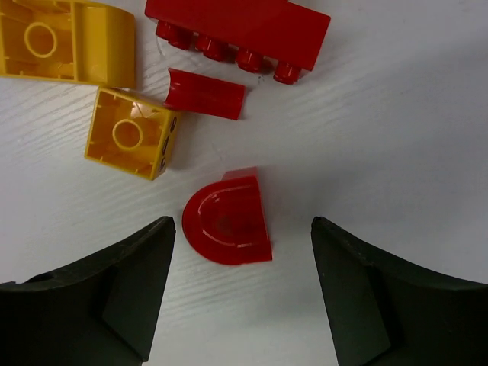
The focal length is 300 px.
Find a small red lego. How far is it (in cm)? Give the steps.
Position in the image: (224, 225)
Edges: (183, 228), (263, 213)
Size in the image = √((263 − 183)² + (228 − 213)²) = 81 px
Real size ≈ 3.9 cm
Depth = focal length × real size / size in the image = 300 × 3.9 / 81 = 14.4 cm
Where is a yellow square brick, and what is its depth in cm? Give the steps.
Position in the image: (133, 130)
Edges: (91, 120), (172, 147)
Size in the image = √((172 − 91)² + (147 − 120)²) = 85 px
Real size ≈ 3.5 cm
Depth = focal length × real size / size in the image = 300 × 3.5 / 85 = 12.4 cm
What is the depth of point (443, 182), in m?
0.14
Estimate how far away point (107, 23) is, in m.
0.12
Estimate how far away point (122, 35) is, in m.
0.12
